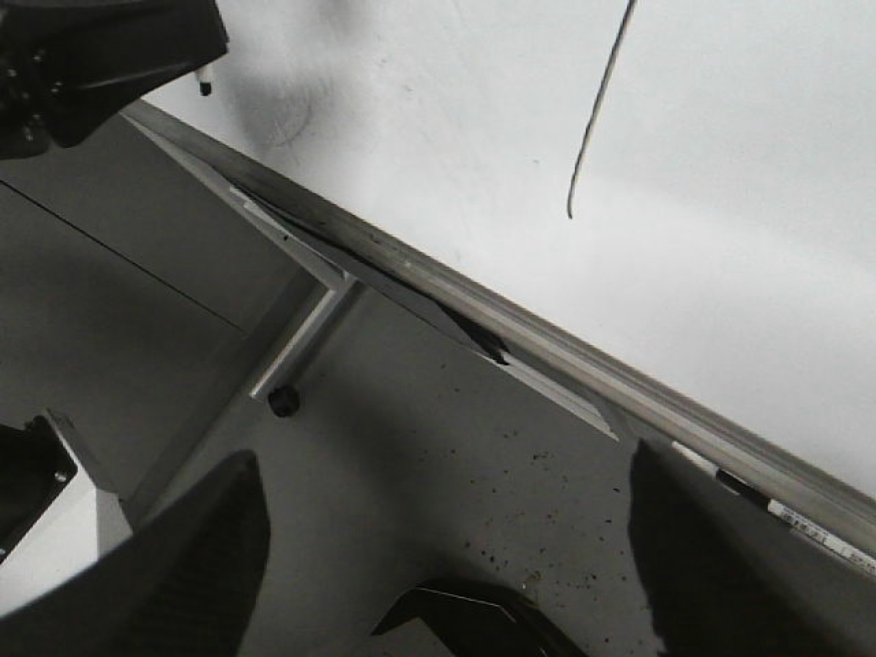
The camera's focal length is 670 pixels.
To retreat from the strip seen at <575, 356>, should a gripper at the image's centre head right or left in the picture? -> Left
If the photo were a map with north at the top, would the strip seen at <575, 356> be south of the downstroke seen at <602, 111>? -> Yes
Would turning the camera left reduce the error in centring the downstroke seen at <602, 111>? -> No
